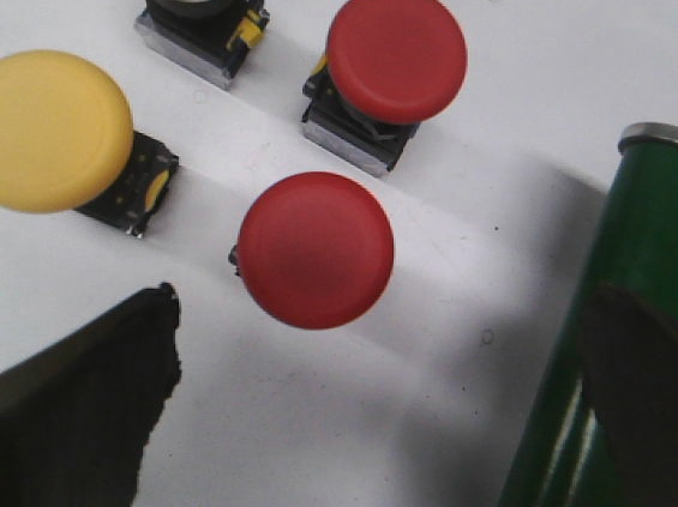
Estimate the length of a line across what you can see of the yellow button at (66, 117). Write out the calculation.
Physical span ≈ 3.7 cm
Opposite edges: (66, 53), (66, 207)
Span in the image = 207 − 53 = 154 px
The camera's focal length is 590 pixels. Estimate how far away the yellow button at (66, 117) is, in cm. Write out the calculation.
Distance = focal length × physical span ÷ span in the image = 590 × 3.7 ÷ 154 = 14.2 cm
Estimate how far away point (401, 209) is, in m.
0.226
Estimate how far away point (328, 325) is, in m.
0.141
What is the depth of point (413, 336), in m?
0.219
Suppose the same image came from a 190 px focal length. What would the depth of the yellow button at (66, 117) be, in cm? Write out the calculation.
Distance = focal length × physical span ÷ span in the image = 190 × 3.7 ÷ 154 = 4.6 cm
